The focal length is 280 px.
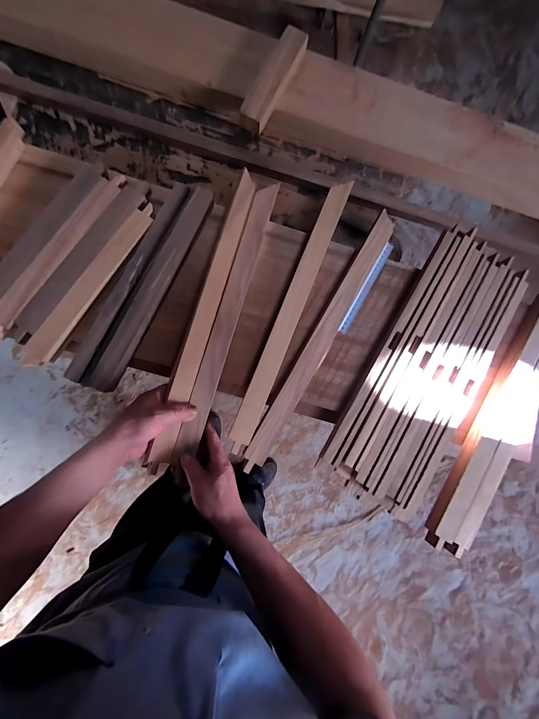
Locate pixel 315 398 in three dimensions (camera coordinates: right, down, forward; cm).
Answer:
(8.1, 6.8, 48.6)

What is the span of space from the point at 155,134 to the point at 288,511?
136.9cm

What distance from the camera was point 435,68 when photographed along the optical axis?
1.44 m

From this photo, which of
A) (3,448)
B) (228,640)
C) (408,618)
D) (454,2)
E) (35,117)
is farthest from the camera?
(454,2)

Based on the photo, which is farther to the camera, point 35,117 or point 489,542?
point 489,542

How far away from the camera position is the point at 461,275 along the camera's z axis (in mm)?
492

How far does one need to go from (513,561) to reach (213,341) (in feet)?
6.03

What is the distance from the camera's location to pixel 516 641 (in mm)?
1270

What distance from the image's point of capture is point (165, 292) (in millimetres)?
449

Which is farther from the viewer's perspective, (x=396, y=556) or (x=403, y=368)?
(x=396, y=556)

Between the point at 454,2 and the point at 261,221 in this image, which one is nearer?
the point at 261,221

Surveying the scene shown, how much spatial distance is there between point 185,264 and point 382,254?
360 millimetres

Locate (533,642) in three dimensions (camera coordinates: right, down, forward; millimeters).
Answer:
(1224, 1309, 1285)

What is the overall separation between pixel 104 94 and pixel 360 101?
53.7 centimetres

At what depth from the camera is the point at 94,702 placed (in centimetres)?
16.9

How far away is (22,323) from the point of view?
418 mm

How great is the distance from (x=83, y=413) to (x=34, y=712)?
3.936 feet

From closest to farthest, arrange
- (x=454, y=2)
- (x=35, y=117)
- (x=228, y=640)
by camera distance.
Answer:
(x=228, y=640), (x=35, y=117), (x=454, y=2)

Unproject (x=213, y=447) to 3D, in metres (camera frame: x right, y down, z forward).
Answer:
(-0.085, 0.134, 0.421)

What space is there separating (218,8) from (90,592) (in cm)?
220.5

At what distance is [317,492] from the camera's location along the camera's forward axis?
1257 millimetres

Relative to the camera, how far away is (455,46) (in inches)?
60.03

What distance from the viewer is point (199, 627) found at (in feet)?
0.80
